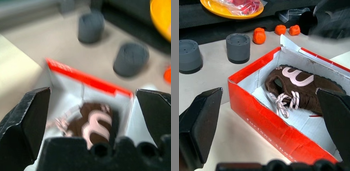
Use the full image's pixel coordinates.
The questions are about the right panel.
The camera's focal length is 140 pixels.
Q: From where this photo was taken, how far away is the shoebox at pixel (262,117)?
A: 21.3 cm
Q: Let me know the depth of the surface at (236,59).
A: 37.0 cm
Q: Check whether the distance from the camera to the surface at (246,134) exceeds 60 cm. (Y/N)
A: N
